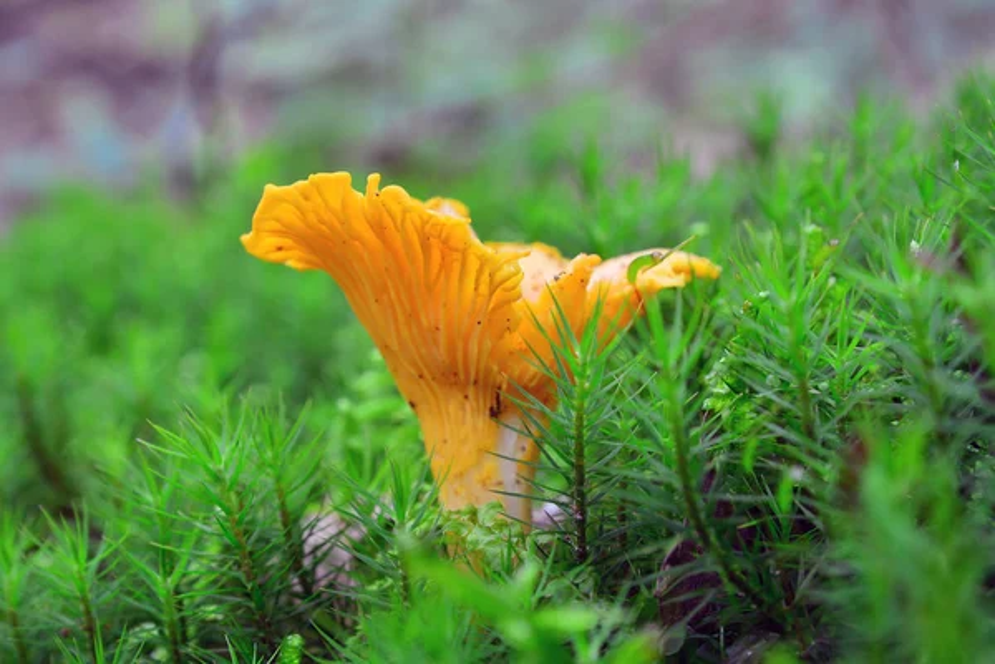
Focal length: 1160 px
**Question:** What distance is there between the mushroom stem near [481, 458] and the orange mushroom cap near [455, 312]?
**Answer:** 20mm

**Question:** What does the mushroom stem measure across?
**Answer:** 15mm

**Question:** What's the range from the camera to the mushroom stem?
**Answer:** 147mm

